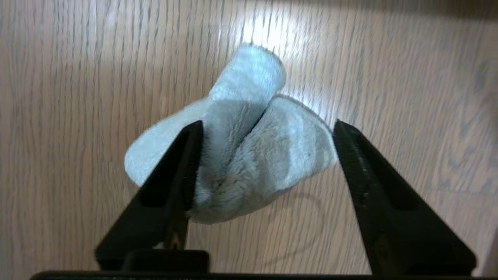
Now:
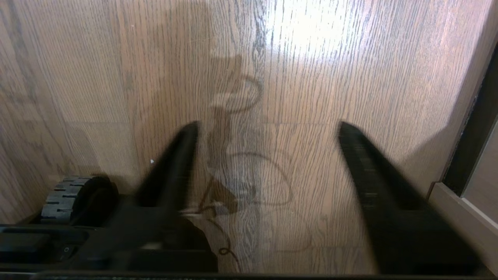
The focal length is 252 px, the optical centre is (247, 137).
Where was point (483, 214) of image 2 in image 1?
out of view
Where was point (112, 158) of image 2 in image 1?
out of view
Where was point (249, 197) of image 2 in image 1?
out of view
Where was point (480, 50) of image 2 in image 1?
out of view
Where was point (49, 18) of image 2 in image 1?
out of view
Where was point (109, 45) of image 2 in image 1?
out of view
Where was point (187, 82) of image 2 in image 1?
out of view
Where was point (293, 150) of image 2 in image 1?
out of view
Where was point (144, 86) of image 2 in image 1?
out of view
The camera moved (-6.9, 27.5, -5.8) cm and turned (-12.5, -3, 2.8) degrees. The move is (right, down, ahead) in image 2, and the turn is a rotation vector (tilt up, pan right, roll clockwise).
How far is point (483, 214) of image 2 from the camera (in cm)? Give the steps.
Same point in image 1: out of view, so can't triangulate
Estimated depth ≈ 41.3 cm
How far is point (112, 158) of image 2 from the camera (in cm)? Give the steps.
Same point in image 1: out of view, so can't triangulate
Estimated depth ≈ 50.4 cm
